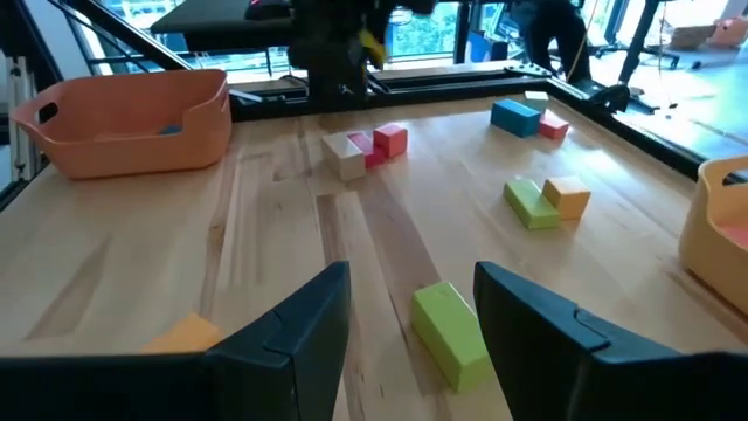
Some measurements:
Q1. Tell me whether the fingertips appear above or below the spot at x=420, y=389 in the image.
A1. above

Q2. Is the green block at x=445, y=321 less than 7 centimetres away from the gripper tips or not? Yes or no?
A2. no

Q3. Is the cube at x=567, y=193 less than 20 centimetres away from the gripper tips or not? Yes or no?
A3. no

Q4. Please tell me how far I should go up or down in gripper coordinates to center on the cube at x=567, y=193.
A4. down: 5.0 centimetres

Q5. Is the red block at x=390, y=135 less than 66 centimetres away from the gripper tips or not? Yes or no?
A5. yes

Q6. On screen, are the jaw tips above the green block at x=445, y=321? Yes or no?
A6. yes

